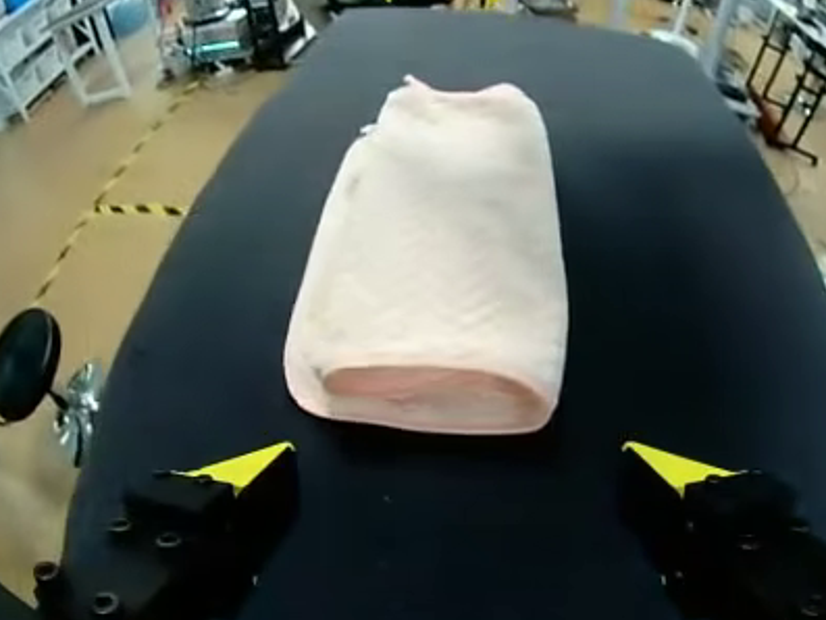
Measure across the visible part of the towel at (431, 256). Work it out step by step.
Real size: about 20.5 cm
Edge pixels: (312, 246), (563, 267)
Size in pixels = sqrt((563 - 312)^2 + (267 - 246)^2) = 252 px
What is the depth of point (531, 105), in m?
0.443
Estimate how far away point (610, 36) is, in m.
0.682
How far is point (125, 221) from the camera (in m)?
1.378
